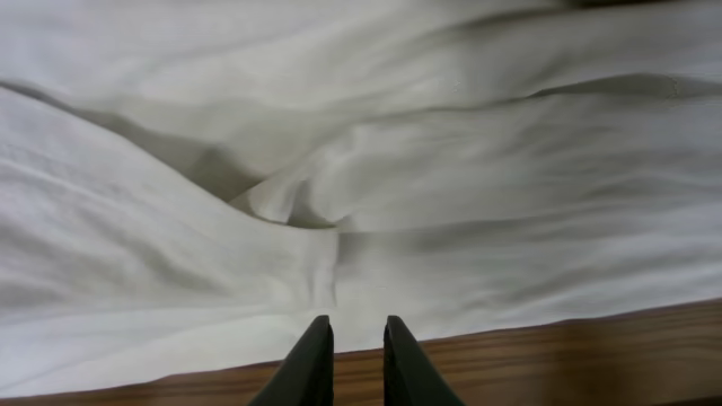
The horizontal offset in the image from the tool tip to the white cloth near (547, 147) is 7 cm to the right.
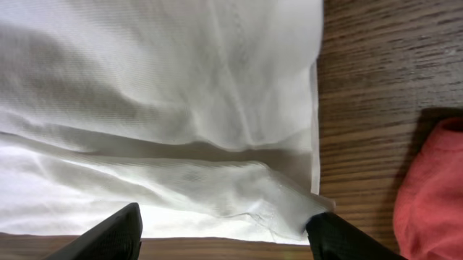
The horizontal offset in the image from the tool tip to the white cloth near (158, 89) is 3 cm to the left.
